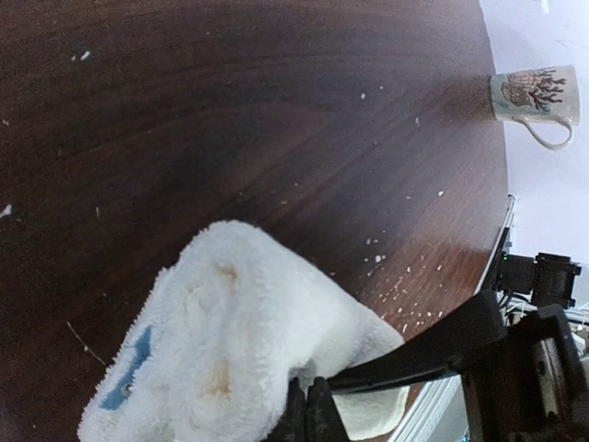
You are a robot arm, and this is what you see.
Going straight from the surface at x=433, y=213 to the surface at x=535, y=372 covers 16.1 cm.
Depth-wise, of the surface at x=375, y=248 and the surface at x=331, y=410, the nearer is the surface at x=331, y=410.
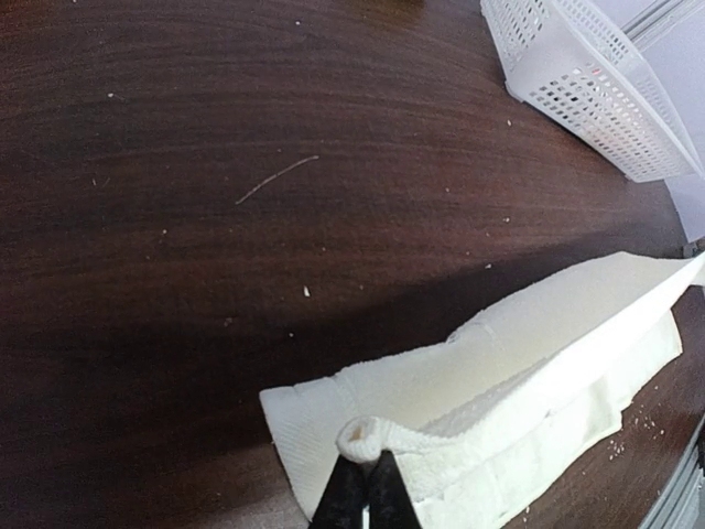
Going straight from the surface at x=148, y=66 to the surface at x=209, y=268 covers 13.0 cm.
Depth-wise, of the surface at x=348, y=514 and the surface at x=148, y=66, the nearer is the surface at x=348, y=514.
